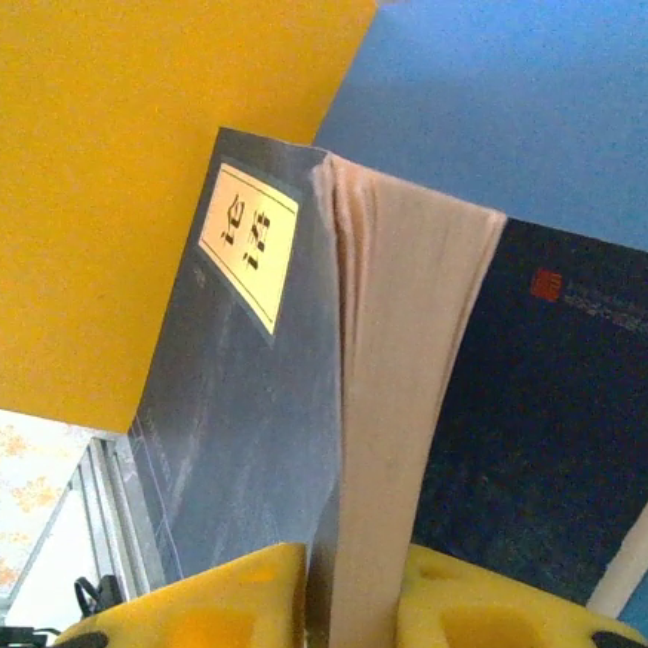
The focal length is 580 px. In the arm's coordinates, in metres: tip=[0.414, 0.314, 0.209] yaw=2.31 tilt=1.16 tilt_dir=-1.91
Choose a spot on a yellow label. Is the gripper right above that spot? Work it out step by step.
Yellow label: pixel (245, 237)
Where the gripper would land: (498, 587)
Error right in the picture ≈ -0.041 m
Error up in the picture ≈ 0.090 m
Picture right, in the arm's axes = (cos(yaw), sin(yaw)) = (cos(2.31), sin(2.31)) = (-0.674, 0.739)
Picture up, in the arm's axes = (-sin(yaw), cos(yaw)) = (-0.739, -0.674)
Move = error right × picture right + error up × picture up = -0.041 × (-0.674, 0.739) + 0.090 × (-0.739, -0.674) = (-0.039, -0.091) m
Goal = tip + move = (0.414, 0.314) + (-0.039, -0.091) = (0.375, 0.223) m
Length of the move = √((-0.039)² + (-0.091)²) = 0.099 m
Lined up (within 0.02 m)? 0.099 ≥ 0.02, so no
